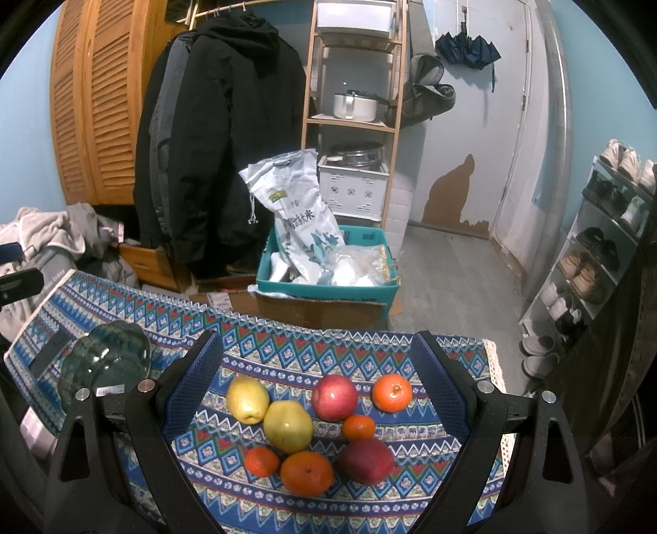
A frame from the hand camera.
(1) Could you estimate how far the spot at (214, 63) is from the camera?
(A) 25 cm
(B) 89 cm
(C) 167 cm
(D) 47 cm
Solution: D
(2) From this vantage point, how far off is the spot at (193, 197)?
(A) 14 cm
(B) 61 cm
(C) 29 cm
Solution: B
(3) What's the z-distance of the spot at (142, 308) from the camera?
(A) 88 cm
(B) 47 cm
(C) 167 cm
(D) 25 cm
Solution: B
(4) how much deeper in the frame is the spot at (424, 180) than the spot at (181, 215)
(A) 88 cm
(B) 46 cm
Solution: A
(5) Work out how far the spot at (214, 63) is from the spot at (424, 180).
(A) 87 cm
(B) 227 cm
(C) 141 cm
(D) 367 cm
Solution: C
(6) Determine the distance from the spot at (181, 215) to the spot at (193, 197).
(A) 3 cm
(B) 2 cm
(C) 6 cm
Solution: C
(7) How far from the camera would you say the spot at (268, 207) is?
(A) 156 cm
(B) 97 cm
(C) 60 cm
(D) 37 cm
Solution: C
